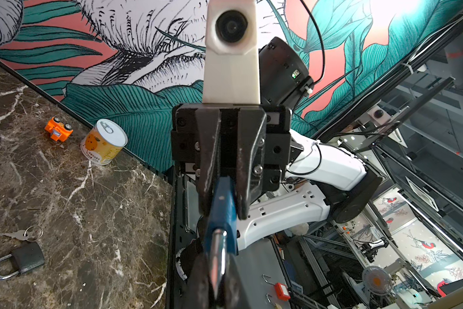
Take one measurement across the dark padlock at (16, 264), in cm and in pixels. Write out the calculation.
True size: about 2.9 cm
Opposite edges: (11, 252), (21, 274)
Size in pixels = sqrt((21 - 11)^2 + (274 - 252)^2) = 24 px
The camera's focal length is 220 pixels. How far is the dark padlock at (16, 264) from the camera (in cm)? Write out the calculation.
Distance = focal length * true size / size in pixels = 220 * 2.9 / 24 = 26.6 cm
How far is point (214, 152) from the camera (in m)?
0.136
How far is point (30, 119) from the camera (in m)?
0.432
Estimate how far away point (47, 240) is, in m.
0.324
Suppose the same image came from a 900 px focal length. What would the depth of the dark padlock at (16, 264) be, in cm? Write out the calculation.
Distance = focal length * true size / size in pixels = 900 * 2.9 / 24 = 108.8 cm
